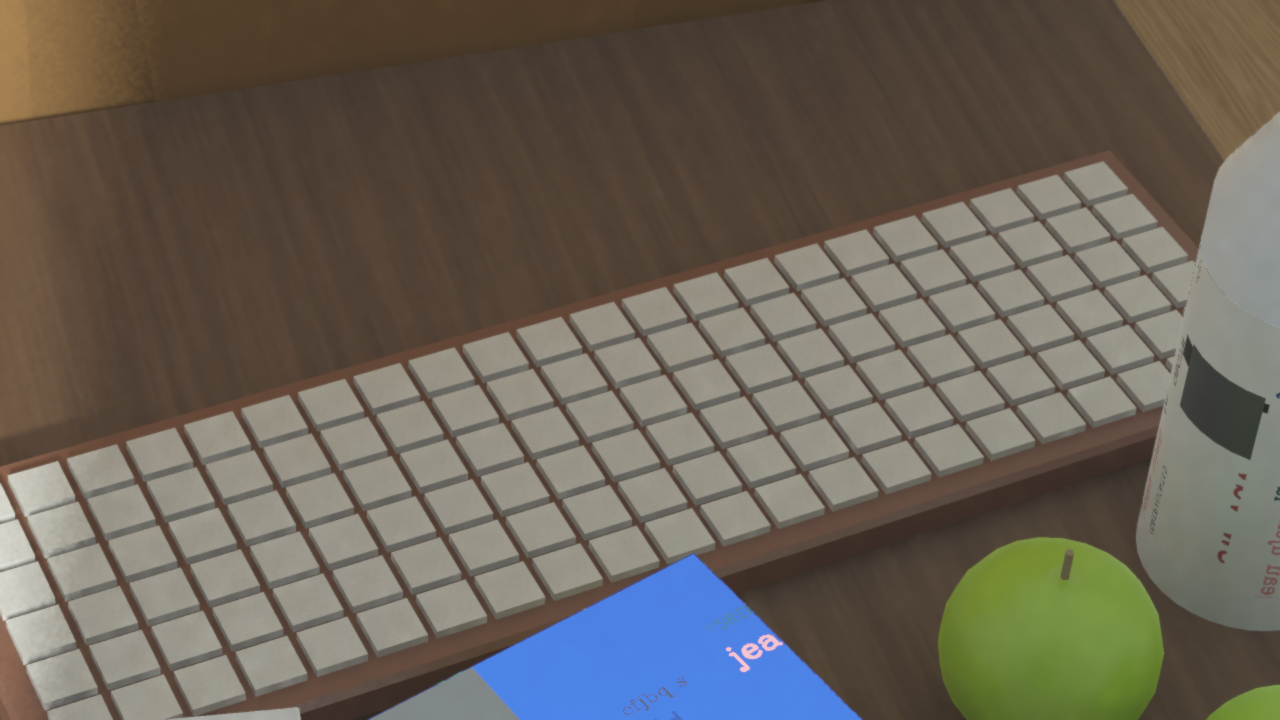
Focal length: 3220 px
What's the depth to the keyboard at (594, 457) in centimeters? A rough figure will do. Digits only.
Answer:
101
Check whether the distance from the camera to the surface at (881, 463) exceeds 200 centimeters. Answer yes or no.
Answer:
no
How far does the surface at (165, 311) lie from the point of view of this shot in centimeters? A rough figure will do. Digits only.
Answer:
107
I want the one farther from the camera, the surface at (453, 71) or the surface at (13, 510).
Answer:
surface at (453, 71)
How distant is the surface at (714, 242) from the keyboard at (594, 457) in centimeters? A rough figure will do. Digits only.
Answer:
13
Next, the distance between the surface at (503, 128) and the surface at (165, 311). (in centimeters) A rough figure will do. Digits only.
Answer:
15
